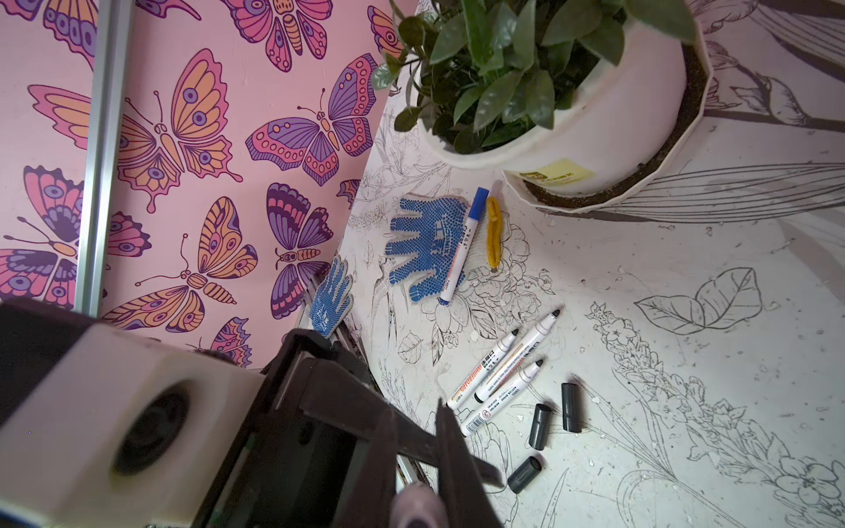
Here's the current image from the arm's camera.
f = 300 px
[request] If you convert top-origin pixel y to y-up coordinates using y' = height - y, which has the larger y', the blue glove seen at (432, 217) or the black pen cap seen at (526, 471)?
[reply] the blue glove
[request] Consider two claims. First: the blue glove is farther from the lens than the black pen cap seen at (526, 471). Second: the black pen cap seen at (526, 471) is farther from the lens than the blue glove. Which one is correct, the second claim or the first claim?
[reply] the first claim
[request] When a scanner sweeps this picture from top to bottom, does it reach the black pen cap seen at (526, 471) earlier than the blue cap seen at (479, 202)?
[reply] no
